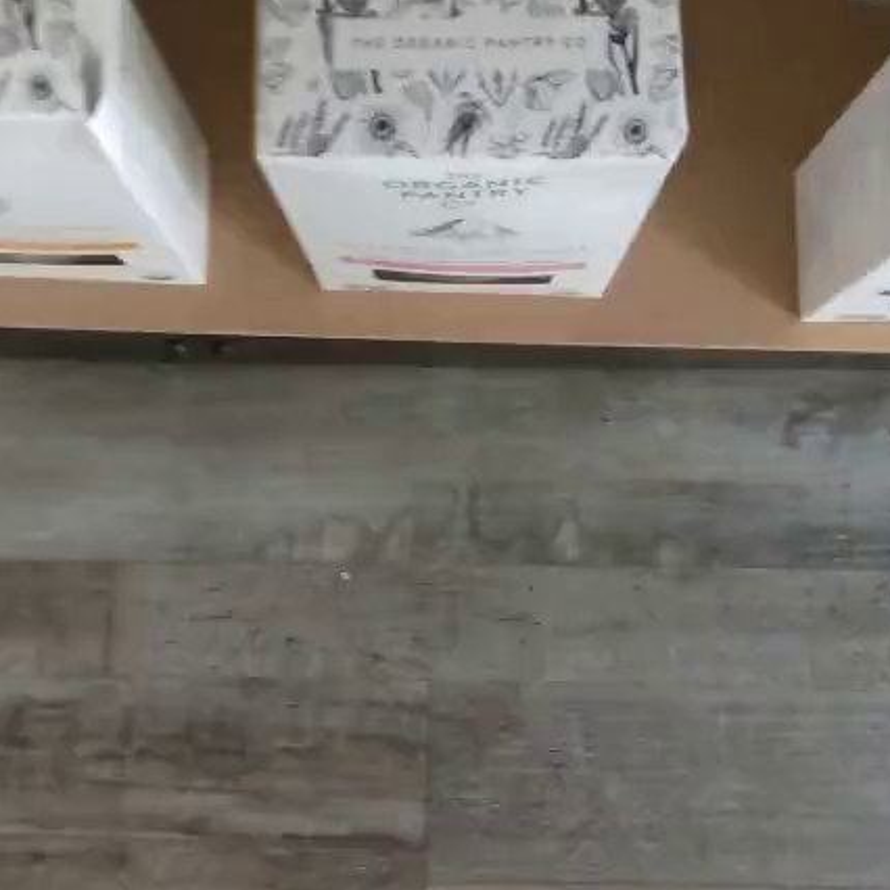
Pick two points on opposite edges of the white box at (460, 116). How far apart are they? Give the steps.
Physical size ~ 12.1 cm
Opposite edges: (257, 113), (686, 121)
Apparent size = sqrt((686 - 257)**2 + (121 - 113)**2) = 429 px
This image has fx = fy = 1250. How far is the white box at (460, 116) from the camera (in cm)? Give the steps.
Depth = focal length * physical size / apparent size = 1250 * 12.1 / 429 = 35.3 cm
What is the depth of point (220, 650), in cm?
59.0
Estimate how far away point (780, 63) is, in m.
0.540
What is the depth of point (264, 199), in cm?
54.1
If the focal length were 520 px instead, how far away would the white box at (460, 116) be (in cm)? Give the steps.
Depth = focal length * physical size / apparent size = 520 * 12.1 / 429 = 14.7 cm
